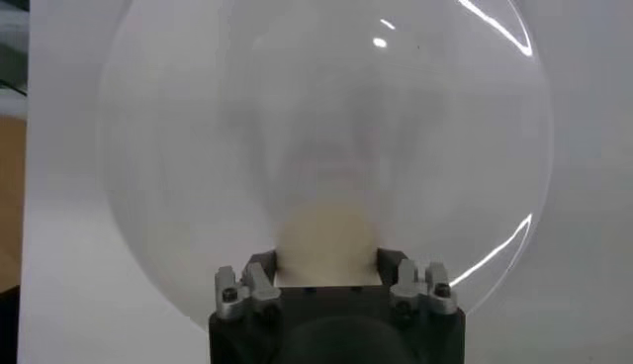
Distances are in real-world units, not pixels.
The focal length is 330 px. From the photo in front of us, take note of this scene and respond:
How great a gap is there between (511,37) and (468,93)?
47 millimetres

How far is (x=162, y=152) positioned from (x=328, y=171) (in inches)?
4.71

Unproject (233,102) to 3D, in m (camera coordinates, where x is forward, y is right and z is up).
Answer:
(0.237, -0.062, 0.062)

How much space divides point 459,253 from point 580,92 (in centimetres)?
16.3

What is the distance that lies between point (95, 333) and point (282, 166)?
18.6cm

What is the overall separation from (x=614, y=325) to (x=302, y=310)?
0.281 m

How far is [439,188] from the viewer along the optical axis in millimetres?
249

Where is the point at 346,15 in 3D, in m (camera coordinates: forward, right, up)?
(0.239, 0.020, 0.127)

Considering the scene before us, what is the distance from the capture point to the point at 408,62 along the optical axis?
0.799 ft

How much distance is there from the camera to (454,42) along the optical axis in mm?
241

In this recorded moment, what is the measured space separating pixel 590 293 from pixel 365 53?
0.264 meters

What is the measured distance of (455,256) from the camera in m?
0.250

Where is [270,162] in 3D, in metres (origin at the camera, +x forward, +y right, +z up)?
(0.242, -0.036, 0.018)

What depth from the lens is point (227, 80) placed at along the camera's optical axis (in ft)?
0.771

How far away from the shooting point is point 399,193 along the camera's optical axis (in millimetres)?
248

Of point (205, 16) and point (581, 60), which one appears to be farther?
point (581, 60)

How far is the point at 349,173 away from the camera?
246 millimetres

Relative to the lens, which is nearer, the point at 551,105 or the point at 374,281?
the point at 374,281

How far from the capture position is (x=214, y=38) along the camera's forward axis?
229 millimetres

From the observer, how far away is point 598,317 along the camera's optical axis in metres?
0.263
